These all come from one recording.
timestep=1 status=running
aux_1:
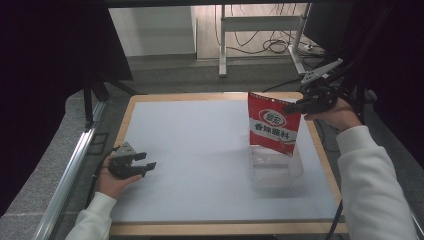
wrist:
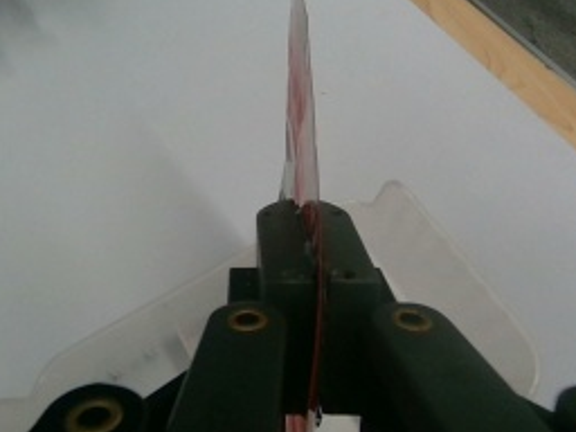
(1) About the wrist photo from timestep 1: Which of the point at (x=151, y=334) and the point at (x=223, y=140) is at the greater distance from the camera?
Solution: the point at (x=223, y=140)
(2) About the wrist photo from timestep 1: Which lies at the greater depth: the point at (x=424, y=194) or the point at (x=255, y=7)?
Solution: the point at (x=255, y=7)
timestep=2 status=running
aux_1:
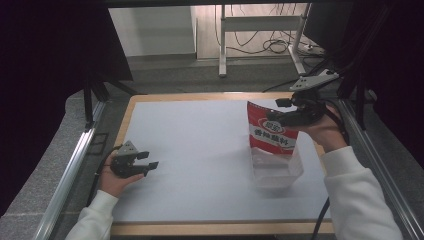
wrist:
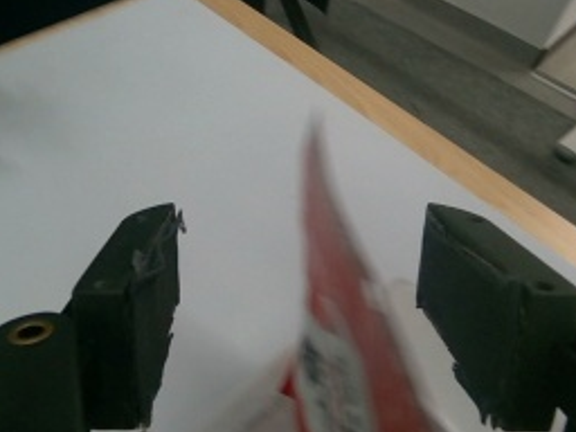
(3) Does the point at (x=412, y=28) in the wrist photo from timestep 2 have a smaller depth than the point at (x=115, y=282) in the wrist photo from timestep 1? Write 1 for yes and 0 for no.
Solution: 0
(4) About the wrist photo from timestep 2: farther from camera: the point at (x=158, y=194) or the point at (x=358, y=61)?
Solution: the point at (x=358, y=61)
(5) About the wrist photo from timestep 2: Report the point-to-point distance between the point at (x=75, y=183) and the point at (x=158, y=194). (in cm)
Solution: 7.6 centimetres
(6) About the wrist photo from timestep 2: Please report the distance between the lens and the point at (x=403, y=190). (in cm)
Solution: 45.9 centimetres
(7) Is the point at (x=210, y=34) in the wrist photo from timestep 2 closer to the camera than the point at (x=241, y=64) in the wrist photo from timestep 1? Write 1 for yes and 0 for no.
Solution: 0
